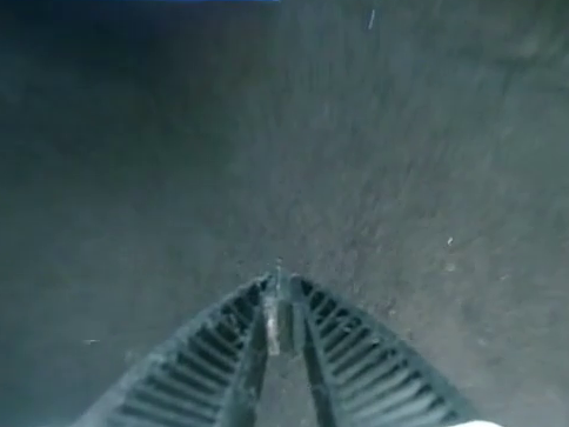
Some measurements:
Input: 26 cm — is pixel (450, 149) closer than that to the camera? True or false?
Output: true
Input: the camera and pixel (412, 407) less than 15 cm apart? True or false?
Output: true
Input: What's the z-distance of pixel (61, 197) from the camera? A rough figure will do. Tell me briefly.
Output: Estimated at 18 cm.
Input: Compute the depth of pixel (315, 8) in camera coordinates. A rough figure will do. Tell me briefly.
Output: That's 19 cm.
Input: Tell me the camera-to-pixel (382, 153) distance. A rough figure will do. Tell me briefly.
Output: Close to 19 cm.
